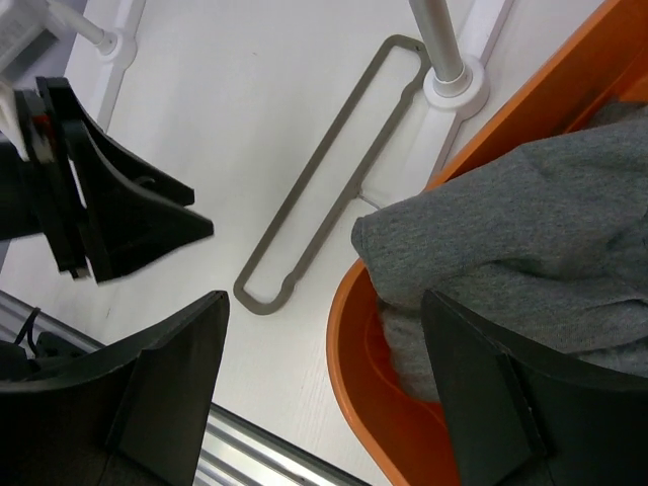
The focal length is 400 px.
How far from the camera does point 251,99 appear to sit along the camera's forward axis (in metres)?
0.499

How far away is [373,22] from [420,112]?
13.0 centimetres

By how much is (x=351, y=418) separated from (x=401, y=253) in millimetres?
99

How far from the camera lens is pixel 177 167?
1.747ft

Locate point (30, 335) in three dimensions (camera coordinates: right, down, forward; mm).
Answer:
(-450, 134, 593)

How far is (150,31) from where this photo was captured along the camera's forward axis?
0.602 m

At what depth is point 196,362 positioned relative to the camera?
11.4 centimetres

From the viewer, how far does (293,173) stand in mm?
457

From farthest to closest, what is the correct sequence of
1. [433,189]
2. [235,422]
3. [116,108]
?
[116,108] → [235,422] → [433,189]

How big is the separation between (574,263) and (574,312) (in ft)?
0.092

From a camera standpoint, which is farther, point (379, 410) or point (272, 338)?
point (272, 338)

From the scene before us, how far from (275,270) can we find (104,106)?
399 mm

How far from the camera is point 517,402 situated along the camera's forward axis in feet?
0.247

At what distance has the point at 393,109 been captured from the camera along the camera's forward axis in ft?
1.369

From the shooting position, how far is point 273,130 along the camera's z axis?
18.79 inches

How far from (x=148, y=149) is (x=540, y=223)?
1.767 feet

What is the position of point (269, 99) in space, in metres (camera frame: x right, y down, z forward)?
(-0.072, -0.182, 0.487)

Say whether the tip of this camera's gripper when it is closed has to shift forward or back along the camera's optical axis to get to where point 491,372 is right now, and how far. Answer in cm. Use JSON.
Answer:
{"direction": "back", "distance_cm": 6.2}

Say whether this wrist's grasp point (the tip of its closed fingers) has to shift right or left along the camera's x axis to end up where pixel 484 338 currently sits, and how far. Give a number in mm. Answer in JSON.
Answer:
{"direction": "right", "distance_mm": 39}

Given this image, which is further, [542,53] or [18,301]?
[18,301]

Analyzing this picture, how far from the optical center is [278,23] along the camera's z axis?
1.641 ft

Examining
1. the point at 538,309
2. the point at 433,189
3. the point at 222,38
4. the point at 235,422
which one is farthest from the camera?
the point at 222,38

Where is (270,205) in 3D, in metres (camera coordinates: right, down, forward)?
(-0.067, -0.049, 0.463)

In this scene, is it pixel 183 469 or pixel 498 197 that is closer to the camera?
pixel 183 469

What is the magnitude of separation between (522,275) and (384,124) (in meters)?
0.287

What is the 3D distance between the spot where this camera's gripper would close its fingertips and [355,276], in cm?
8.4

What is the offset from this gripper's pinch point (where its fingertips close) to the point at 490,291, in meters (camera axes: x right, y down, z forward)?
(0.073, 0.000, 0.025)
